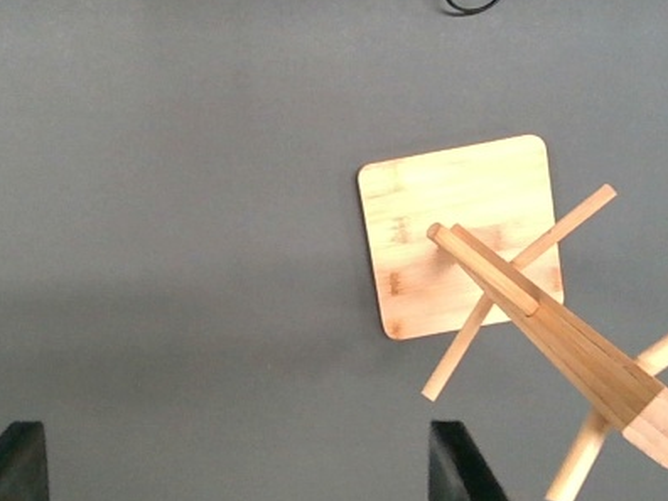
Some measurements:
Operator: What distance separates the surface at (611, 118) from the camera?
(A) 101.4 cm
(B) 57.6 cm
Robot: B
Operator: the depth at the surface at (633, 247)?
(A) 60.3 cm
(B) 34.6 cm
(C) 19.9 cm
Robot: A
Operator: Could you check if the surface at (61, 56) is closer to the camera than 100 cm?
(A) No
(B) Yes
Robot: B
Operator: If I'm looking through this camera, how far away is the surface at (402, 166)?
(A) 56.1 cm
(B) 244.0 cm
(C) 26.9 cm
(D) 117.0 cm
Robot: A
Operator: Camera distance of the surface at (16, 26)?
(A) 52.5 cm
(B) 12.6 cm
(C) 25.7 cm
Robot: A
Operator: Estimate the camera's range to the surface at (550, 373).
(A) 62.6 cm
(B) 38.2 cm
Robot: A
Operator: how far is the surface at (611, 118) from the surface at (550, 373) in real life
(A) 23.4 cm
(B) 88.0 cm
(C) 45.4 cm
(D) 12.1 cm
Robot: A
